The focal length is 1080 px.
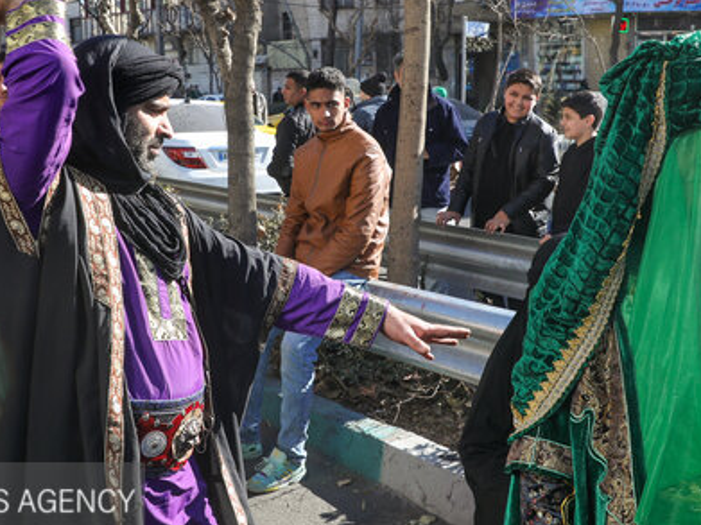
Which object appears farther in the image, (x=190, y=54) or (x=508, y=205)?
(x=190, y=54)

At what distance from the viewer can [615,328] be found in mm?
2224

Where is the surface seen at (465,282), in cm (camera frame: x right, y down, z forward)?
(74, 13, 705)

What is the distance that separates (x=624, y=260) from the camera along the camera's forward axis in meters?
2.20

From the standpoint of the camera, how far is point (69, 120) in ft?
7.52

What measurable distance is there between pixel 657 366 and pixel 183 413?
105 centimetres

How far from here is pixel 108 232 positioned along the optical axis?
2.42 meters

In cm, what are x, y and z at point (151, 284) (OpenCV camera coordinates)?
(-46, 5, 251)

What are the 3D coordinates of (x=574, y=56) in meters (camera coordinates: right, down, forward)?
(7.31, -6.73, 35.95)

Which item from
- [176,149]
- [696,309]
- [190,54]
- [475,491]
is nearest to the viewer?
[696,309]

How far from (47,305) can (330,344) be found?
396 centimetres

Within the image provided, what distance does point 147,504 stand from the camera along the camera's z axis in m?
2.43

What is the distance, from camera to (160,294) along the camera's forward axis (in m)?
2.52

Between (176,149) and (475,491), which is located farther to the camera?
(176,149)

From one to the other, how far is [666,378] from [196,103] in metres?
13.5

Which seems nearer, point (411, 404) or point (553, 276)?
point (553, 276)

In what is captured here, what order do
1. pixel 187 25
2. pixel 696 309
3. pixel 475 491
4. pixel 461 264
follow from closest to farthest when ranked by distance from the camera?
1. pixel 696 309
2. pixel 475 491
3. pixel 461 264
4. pixel 187 25

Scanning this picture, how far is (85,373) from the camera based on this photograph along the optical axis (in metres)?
2.24

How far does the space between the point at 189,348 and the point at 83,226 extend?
15.7 inches

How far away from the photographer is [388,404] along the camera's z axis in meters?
5.61

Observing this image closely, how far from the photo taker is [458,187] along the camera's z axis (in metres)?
7.60

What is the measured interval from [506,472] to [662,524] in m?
0.36

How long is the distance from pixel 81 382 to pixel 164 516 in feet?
1.36
